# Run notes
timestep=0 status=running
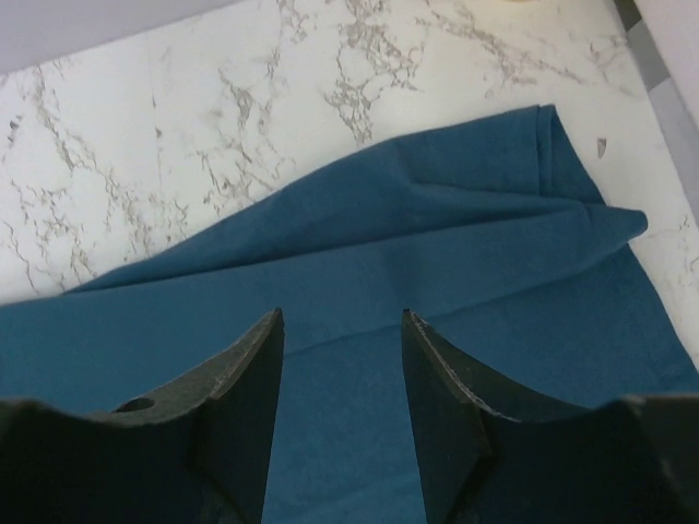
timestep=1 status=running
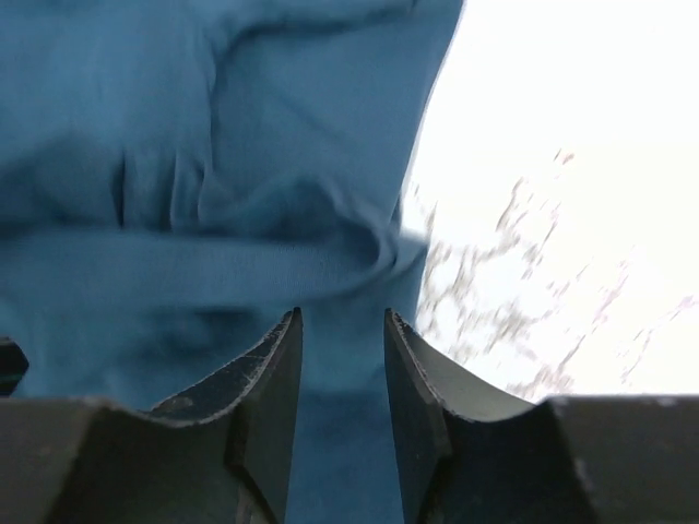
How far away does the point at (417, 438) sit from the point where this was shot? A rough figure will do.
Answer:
0.08 metres
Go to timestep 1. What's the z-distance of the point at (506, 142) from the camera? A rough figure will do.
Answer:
0.22 metres
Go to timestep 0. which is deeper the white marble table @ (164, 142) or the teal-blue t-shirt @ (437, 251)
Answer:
the white marble table
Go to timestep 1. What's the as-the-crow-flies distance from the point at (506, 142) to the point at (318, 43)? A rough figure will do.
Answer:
0.10 metres
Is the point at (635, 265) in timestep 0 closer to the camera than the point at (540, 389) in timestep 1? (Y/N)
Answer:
N
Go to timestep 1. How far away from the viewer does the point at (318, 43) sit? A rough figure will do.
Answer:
0.20 metres
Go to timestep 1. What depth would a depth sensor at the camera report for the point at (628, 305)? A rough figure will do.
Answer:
0.21 metres
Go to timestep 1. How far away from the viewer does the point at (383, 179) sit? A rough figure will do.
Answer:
0.20 metres
